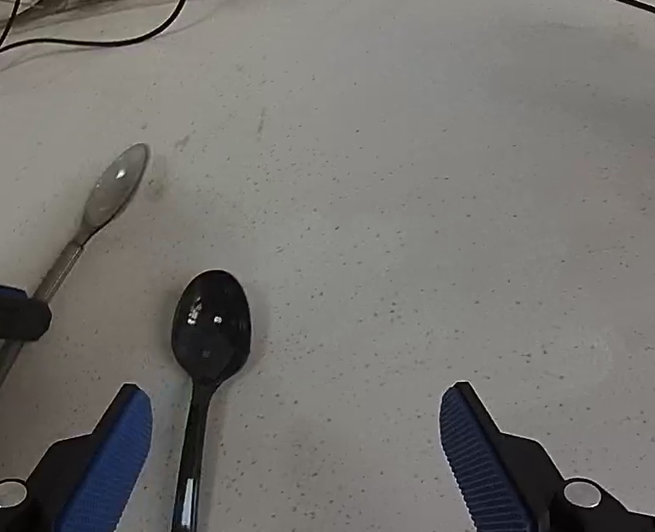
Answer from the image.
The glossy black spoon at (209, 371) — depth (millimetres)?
The distance between the lens and the glossy black spoon at (209, 371) is 187 mm.
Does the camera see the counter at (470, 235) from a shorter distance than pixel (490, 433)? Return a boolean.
false
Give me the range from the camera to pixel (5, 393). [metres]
The estimated depth of pixel (5, 393) from the camera is 0.206 m.
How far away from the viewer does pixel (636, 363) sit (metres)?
From the viewpoint of this photo, pixel (636, 363) is 0.171 m away.
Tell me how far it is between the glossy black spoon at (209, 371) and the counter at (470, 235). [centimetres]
The estimated distance from the counter at (470, 235) to the glossy black spoon at (209, 371) is 11.7 cm.
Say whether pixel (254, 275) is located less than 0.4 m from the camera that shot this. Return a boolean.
true
